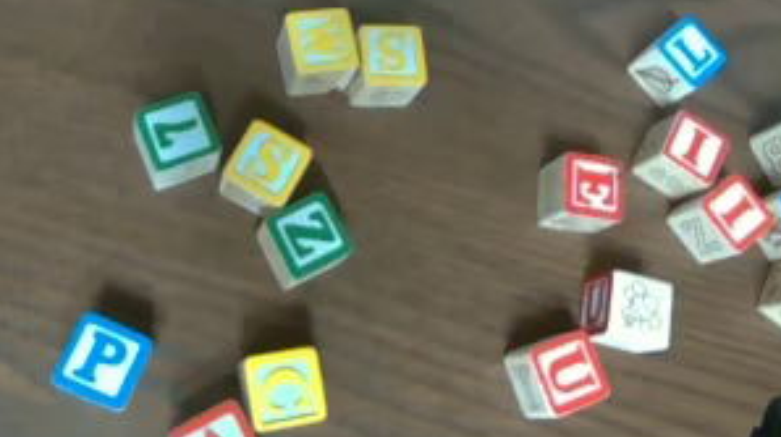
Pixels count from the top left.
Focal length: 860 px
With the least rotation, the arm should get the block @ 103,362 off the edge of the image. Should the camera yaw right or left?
Right
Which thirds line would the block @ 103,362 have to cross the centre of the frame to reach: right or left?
Right
